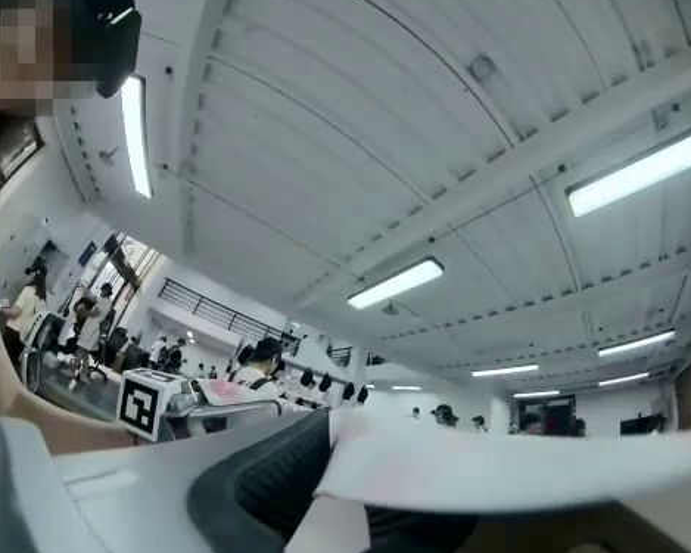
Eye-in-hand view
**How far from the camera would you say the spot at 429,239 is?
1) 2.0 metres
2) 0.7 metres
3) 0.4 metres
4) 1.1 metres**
1

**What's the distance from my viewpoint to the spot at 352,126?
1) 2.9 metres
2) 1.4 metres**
2

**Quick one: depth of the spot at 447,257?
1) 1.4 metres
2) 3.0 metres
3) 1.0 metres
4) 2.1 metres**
4

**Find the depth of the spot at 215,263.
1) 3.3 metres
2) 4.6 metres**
1

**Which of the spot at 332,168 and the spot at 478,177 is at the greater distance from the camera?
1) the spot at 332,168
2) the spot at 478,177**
1

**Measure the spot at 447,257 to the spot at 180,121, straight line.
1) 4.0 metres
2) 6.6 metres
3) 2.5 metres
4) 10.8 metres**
3

